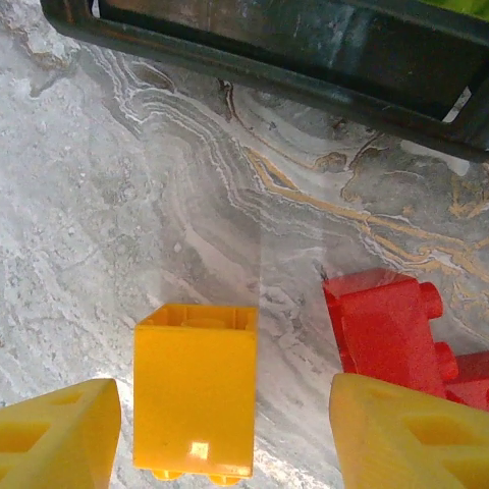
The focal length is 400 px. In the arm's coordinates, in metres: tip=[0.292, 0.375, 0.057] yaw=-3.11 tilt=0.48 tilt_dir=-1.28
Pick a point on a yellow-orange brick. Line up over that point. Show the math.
Yellow-orange brick: pixel (195, 387)
Spot straight below the gripper: (228, 385)
Gap right in the picture ≈ -0.008 m
Gap up in the picture ≈ -0.001 m
Picture right, in the arm's axes = (cos(yaw), sin(yaw)) = (cos(-3.11), sin(-3.11)) = (-1.000, -0.032)
Picture up, in the arm's axes = (-sin(yaw), cos(yaw)) = (0.032, -1.000)
Move = gap right · picture right + gap up · picture up = -0.008 · (-1.000, -0.032) + (-0.001) · (0.032, -1.000) = (0.008, 0.001) m
Target = tip + move = (0.292, 0.375) + (0.008, 0.001) = (0.300, 0.376) m
Distance to move = √(0.008² + 0.001²) = 0.008 m
Lined up before moving (within 0.02 m)? 0.008 < 0.02, so yes
